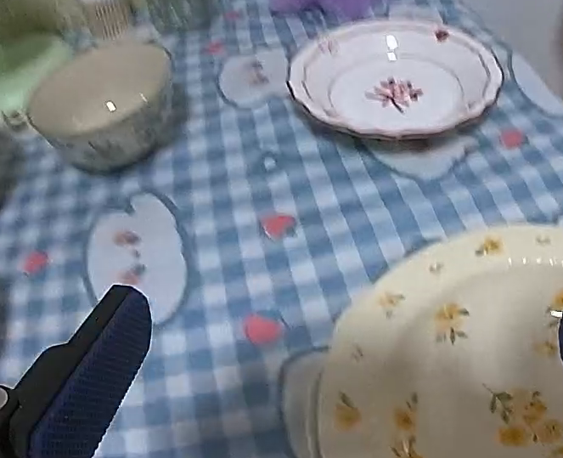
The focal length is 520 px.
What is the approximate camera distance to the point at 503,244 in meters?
0.262

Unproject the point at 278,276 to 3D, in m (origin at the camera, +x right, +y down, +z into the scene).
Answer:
(-0.002, 0.030, 0.326)

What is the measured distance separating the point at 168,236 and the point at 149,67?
150mm

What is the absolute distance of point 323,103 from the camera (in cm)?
41.6

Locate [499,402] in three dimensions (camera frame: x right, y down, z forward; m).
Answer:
(0.104, 0.089, 0.233)

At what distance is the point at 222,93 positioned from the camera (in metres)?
0.468

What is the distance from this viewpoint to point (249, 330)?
0.996 ft

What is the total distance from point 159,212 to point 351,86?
7.72 inches

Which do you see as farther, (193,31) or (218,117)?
(193,31)

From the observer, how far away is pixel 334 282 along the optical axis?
1.040 feet

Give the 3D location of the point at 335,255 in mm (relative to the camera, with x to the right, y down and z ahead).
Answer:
(34, 17, 330)

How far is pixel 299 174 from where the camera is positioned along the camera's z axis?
1.258ft

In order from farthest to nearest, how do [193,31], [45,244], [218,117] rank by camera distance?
1. [193,31]
2. [218,117]
3. [45,244]

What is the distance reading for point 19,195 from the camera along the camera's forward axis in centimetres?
41.5

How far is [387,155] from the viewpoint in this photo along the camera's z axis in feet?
1.256

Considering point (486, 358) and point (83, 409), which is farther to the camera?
point (486, 358)

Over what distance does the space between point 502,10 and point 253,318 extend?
64.9 centimetres

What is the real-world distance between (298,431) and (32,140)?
1.222 ft

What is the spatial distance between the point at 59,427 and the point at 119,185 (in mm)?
344

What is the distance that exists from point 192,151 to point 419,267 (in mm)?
227

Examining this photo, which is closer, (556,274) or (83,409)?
(83,409)

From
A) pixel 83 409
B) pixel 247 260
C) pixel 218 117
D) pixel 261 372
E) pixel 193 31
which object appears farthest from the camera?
pixel 193 31

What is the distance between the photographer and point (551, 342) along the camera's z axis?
0.807 feet
